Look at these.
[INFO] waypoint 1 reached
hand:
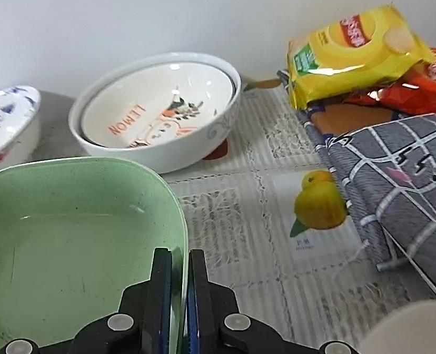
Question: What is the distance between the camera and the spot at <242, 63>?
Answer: about 44.3 cm

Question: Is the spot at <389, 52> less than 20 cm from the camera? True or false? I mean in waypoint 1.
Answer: false

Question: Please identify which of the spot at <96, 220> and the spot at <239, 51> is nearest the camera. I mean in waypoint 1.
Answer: the spot at <96, 220>

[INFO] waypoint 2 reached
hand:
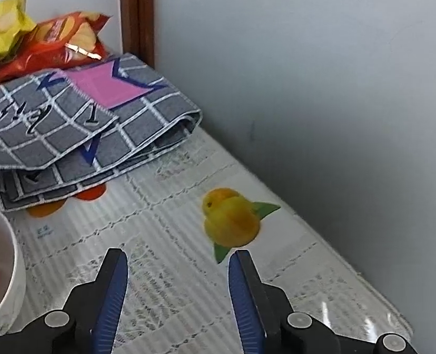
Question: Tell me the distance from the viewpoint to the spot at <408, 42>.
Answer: about 25.1 cm

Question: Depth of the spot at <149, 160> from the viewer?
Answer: about 32.7 cm

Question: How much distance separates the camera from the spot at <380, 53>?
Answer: about 28.2 cm

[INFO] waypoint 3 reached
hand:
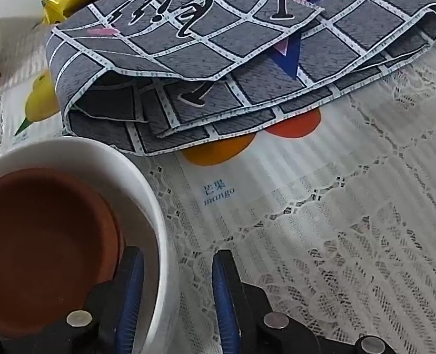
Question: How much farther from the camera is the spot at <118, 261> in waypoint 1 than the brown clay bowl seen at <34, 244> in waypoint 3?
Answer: 3.3 cm

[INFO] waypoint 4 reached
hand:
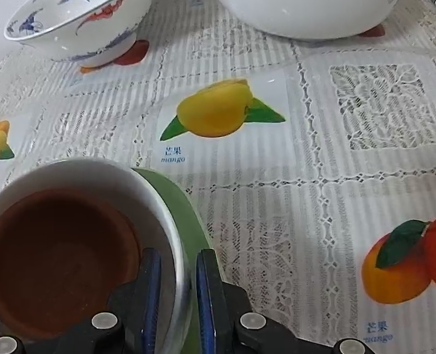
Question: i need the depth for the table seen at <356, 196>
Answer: about 18.2 cm

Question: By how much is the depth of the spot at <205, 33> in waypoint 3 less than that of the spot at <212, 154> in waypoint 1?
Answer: 16.0 cm

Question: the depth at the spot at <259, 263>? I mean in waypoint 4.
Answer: about 17.2 cm

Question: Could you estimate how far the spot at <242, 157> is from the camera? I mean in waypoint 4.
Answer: about 21.2 cm

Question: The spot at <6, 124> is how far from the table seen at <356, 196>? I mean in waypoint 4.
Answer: about 33.5 cm

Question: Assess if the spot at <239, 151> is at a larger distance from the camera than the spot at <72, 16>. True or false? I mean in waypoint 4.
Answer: false

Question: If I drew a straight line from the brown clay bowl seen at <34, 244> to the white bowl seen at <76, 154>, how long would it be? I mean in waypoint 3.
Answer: about 4.3 cm

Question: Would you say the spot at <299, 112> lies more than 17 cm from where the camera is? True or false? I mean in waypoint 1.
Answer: true

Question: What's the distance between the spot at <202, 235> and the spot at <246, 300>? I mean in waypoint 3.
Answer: about 6.5 cm

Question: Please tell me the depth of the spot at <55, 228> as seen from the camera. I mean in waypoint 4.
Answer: about 13.3 cm

